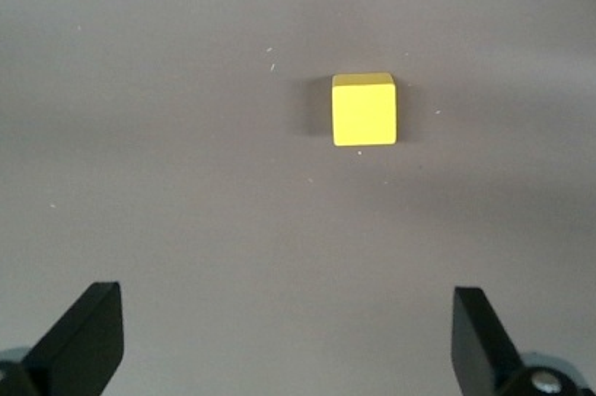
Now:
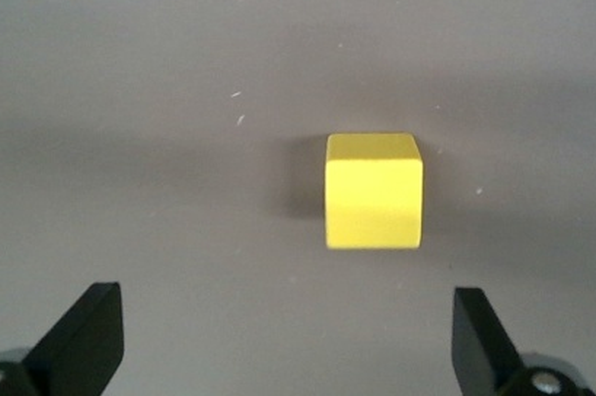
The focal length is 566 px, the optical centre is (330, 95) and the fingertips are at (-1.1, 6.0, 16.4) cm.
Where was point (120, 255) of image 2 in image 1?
[172, 184]
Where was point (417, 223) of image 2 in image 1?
[393, 126]
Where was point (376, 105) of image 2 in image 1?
[365, 54]
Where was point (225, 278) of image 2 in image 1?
[263, 180]
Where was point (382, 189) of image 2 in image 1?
[369, 104]
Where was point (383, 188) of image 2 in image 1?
[370, 103]
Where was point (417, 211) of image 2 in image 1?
[393, 118]
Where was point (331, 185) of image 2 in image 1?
[336, 105]
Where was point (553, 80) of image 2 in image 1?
[486, 35]
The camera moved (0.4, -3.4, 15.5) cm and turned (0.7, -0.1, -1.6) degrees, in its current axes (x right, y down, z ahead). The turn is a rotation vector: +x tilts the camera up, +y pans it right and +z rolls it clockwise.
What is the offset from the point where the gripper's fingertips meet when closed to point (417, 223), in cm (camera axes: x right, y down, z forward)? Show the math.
Match in image 1: (393, 126)
Lens distortion: small
With the camera's turn undone = (393, 126) rotated by (-0.7, 0.1, 1.6) degrees = (393, 135)
Disparity in y = 135 - 223 = -88 px
Pixels from centre = 135 - 95 = 40 px
Depth = (focal length · move down - pixels from centre · move ahead) / disparity = (566 · (-3.4) - 40 · 15.5) / (-88) = (-1924.4 - 620) / (-88) = -2544.4 / (-88) = 28.9 cm
Right of the camera = (x - centre x) · depth / focal length = (417 - 330) · 28.9 / 566 = 4.4 cm
Down from the camera = (y - centre y) · depth / focal length = (223 - 95) · 28.9 / 566 = 6.5 cm
Offset = (right, down, depth) - fingertips = (4.4, 6.5, 28.9) - (-1.1, 6.0, 16.4) = (5.5, 0.5, 12.5) cm
Is that point where the fingertips would close? no
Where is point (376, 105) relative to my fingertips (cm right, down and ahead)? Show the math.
Match in image 1: (365, 54)
Lens distortion: small
With the camera's turn undone = (365, 54) rotated by (-0.7, 0.1, 1.6) degrees = (367, 62)
Disparity in y = 62 - 105 = -43 px
Pixels from centre = 62 - 95 = -33 px
Depth = (focal length · move down - pixels from centre · move ahead) / disparity = (566 · (-3.4) - (-33) · 15.5) / (-43) = (-1924.4 - (-511.5)) / (-43) = -1412.9 / (-43) = 32.9 cm
Right of the camera = (x - centre x) · depth / focal length = (376 - 330) · 32.9 / 566 = 2.7 cm
Down from the camera = (y - centre y) · depth / focal length = (105 - 95) · 32.9 / 566 = 0.6 cm
Offset = (right, down, depth) - fingertips = (2.7, 0.6, 32.9) - (-1.1, 6.0, 16.4) = (3.8, -5.4, 16.5) cm
Is that point where the fingertips would close? no
